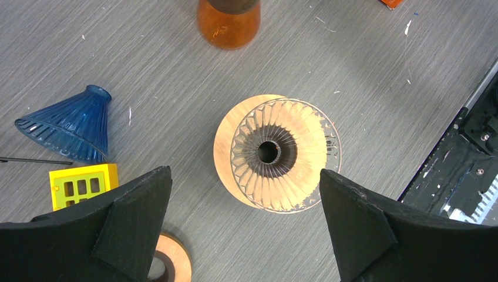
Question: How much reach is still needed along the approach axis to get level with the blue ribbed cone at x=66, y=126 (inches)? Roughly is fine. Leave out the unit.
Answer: 4

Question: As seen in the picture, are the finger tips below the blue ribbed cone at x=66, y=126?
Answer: yes

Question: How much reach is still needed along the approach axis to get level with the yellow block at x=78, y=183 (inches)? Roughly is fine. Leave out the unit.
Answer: 3

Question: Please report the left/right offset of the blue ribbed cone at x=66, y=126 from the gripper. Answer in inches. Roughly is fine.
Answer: left 7

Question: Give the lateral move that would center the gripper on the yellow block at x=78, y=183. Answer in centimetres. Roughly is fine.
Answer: left 20

